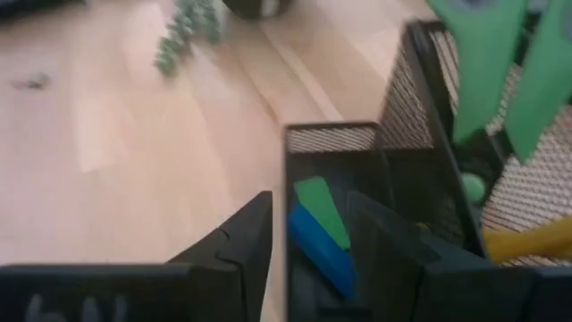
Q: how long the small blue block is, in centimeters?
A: Around 5 cm long.
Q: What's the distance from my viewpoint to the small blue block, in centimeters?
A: Around 14 cm.
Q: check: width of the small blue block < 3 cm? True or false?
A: True.
